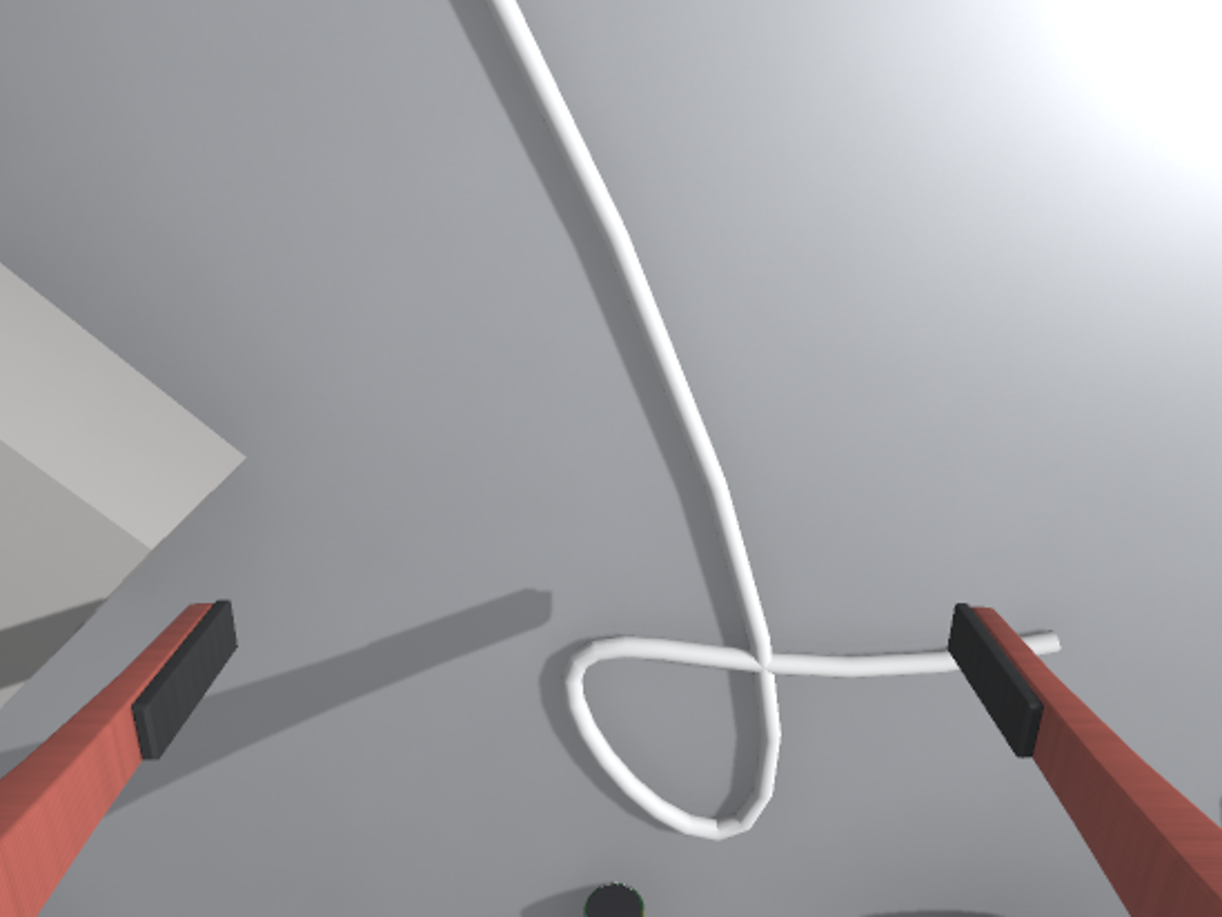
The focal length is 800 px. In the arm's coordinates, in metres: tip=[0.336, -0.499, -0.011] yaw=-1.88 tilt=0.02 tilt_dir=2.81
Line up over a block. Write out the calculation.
Block: pixel (34, 477)
Where the gripper would land: (600, 482)
Offset right in the image ~ -0.084 m
Offset up in the image ~ 0.017 m
Image right, in the arm's axes = (cos(yaw), sin(yaw)) = (cos(-1.88), sin(-1.88)) = (-0.304, -0.953)
Image up, in the arm's axes = (-sin(yaw), cos(yaw)) = (0.953, -0.304)
Move = offset right * image right + offset up * image up = -0.084 * (-0.304, -0.953) + 0.017 * (0.953, -0.304) = (0.042, 0.075) m
New position = tip + move = (0.336, -0.499) + (0.042, 0.075) = (0.378, -0.424) m
Distance to move = sqrt(0.042**2 + 0.075**2) = 0.086 m
Lined up before the move (within 0.02 m)? 0.086 >= 0.02, so no
